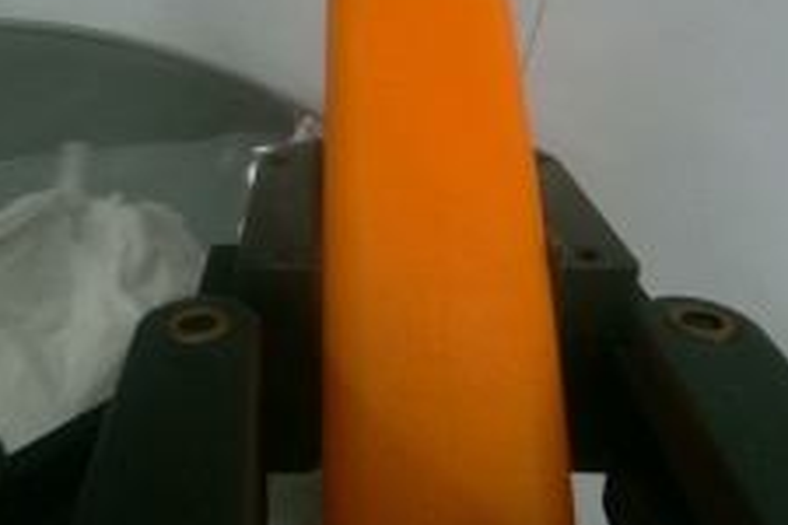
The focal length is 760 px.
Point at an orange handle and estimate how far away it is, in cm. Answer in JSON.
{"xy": [446, 435], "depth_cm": 6.9}
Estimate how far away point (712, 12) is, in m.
0.174
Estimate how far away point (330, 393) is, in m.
0.074
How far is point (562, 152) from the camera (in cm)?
16.1
